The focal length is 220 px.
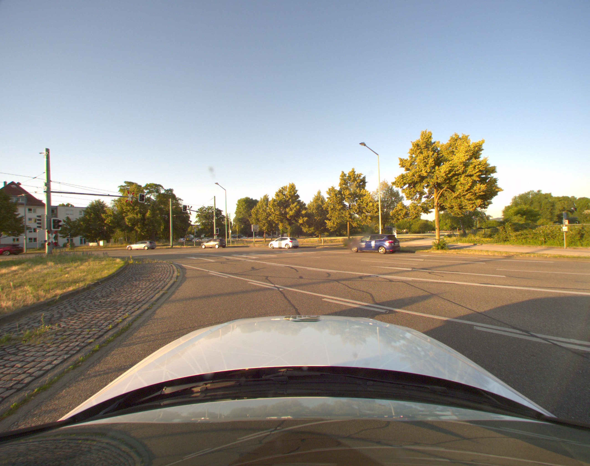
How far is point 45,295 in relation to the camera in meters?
5.20

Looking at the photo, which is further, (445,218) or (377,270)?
(445,218)

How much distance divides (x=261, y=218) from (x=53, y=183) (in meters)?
28.6

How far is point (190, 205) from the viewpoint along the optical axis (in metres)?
32.5

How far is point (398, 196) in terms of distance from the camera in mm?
31672

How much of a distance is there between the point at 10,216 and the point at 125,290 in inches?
1950

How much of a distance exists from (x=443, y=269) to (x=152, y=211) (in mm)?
46741

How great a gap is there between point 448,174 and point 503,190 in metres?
5.28

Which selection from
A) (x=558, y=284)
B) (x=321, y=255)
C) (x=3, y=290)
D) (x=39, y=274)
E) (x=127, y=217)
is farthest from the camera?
(x=127, y=217)

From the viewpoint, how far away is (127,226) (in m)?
39.8

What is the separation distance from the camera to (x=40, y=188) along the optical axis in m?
21.1

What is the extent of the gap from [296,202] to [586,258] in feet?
91.3

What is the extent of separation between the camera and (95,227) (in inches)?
1763

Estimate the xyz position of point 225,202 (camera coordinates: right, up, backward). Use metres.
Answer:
(-12.48, 4.88, -37.56)

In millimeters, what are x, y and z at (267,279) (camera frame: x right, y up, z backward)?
(-1132, -1659, -7783)

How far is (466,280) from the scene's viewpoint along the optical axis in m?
7.17

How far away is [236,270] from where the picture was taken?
9.90 metres

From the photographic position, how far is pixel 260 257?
51.6 ft

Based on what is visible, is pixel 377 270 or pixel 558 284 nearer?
pixel 558 284

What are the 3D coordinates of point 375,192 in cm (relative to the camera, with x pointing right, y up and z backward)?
(1154, 587, -3348)

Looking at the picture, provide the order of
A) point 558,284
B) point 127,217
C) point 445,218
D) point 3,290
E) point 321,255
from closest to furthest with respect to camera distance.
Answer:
point 3,290, point 558,284, point 321,255, point 127,217, point 445,218

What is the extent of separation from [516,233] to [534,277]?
20917 millimetres

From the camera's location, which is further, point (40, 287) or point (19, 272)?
point (19, 272)
